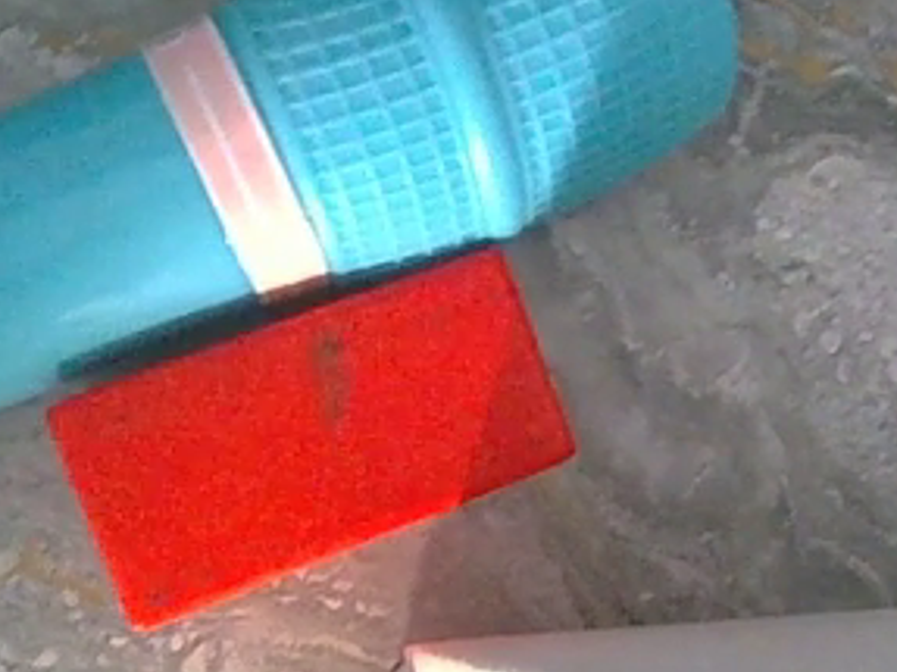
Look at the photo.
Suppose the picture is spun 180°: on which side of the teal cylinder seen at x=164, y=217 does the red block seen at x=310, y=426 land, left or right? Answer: left
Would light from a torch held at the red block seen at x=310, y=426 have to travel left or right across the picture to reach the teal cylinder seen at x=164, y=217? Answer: left
